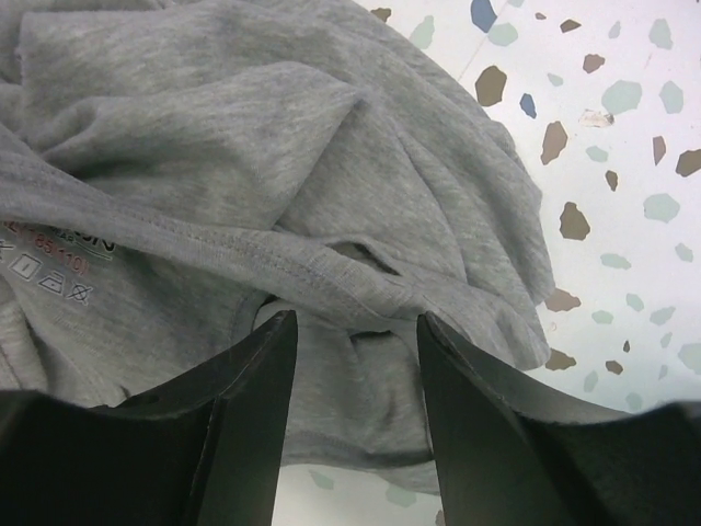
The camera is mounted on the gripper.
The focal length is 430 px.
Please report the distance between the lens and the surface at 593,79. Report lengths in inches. around 8.1 in
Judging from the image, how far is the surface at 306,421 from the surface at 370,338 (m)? around 0.054 m
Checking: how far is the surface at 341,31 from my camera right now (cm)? around 16.7 cm
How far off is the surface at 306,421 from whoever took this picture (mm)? around 210 mm
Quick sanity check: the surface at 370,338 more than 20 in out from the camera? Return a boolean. false
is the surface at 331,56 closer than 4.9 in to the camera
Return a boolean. false
